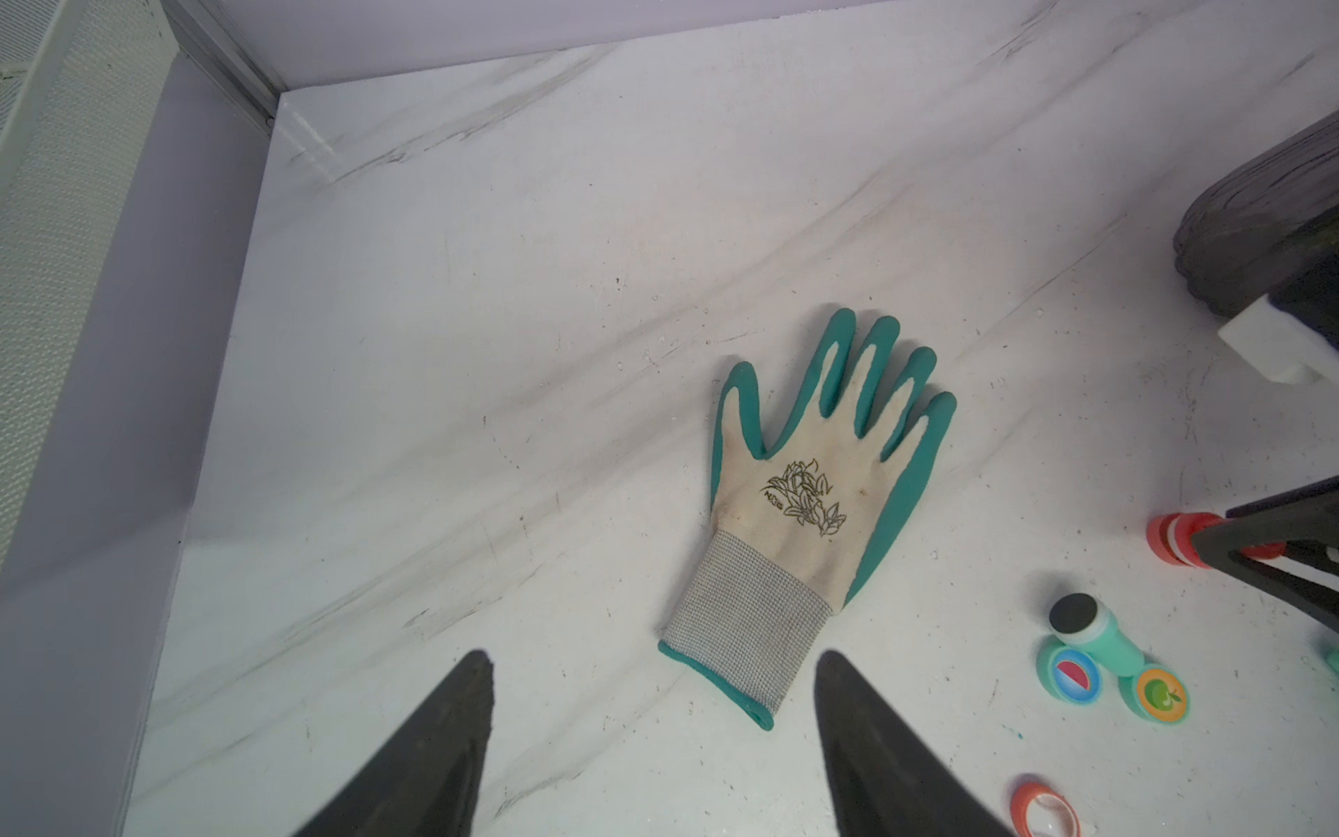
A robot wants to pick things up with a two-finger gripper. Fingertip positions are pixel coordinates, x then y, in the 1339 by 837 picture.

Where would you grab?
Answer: [[1075, 736], [1134, 628]]

